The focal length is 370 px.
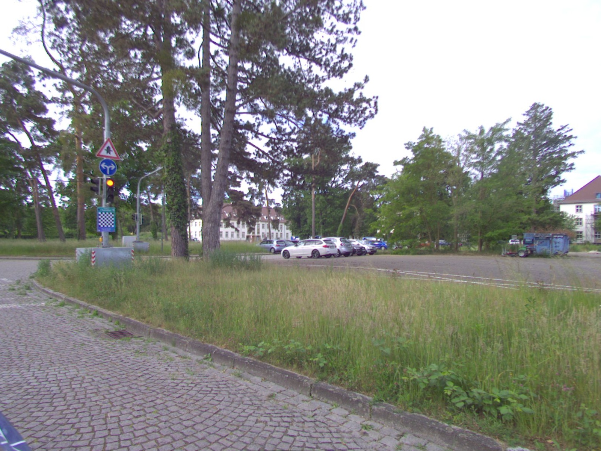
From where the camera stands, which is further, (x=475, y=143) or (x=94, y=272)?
(x=475, y=143)

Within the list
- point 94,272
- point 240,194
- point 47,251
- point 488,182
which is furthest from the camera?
point 240,194

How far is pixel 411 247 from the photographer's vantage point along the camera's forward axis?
1352 inches

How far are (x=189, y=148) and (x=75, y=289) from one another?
1446 centimetres

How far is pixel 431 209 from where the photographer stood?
29718 mm

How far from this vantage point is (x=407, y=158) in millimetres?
31916

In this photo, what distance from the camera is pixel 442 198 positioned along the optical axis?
32.3m

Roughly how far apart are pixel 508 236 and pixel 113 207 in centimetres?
3371

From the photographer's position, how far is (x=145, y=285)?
30.6ft

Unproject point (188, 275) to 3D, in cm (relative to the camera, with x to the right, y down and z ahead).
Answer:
(-356, 154, 1172)

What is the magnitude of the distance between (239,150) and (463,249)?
2503cm

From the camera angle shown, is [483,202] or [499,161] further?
[499,161]

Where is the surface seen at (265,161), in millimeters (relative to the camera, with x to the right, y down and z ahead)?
(-1972, -3418, 20615)

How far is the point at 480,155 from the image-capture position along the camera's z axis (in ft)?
94.5

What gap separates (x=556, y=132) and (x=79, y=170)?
88371 mm

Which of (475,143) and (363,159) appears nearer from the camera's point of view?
(363,159)

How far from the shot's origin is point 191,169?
2254 cm

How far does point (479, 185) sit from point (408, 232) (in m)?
7.89

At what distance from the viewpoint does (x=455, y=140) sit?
31.8 meters

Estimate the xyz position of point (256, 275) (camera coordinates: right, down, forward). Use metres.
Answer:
(-1.28, 1.43, 10.93)

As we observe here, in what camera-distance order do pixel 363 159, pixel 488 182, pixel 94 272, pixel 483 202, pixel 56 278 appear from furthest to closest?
pixel 488 182 → pixel 483 202 → pixel 363 159 → pixel 56 278 → pixel 94 272

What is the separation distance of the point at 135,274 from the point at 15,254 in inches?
1054

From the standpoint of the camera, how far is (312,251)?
2740cm
